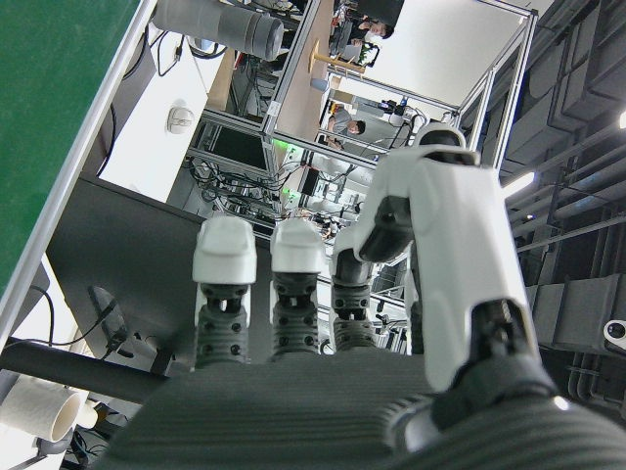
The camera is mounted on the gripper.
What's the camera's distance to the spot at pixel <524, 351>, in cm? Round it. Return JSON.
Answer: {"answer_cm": 9}
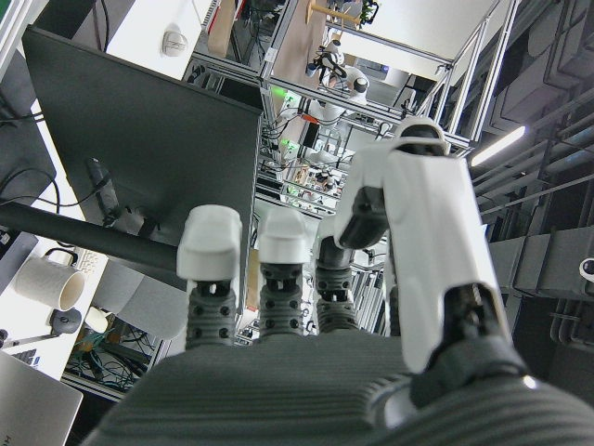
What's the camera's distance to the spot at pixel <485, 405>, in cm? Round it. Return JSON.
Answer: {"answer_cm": 13}
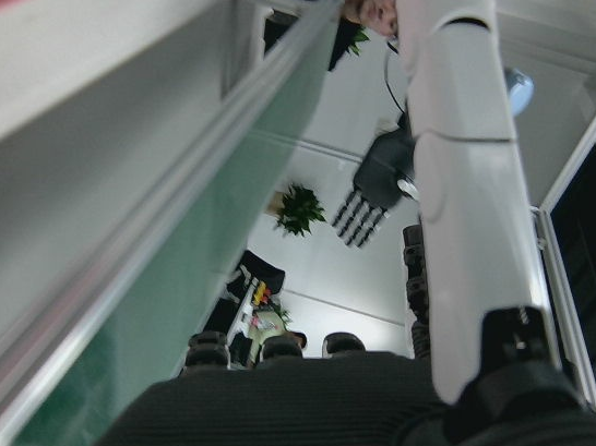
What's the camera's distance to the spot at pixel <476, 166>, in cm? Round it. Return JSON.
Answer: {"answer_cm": 14}
